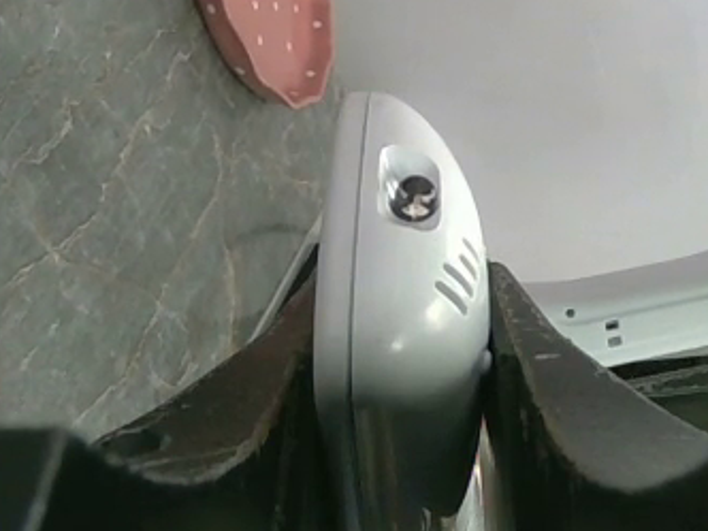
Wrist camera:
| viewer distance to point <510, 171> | 0.815 metres |
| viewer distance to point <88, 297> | 0.396 metres |
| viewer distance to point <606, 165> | 0.789 metres |
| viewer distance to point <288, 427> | 0.085 metres |
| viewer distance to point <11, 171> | 0.357 metres |
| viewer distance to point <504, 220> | 0.852 metres |
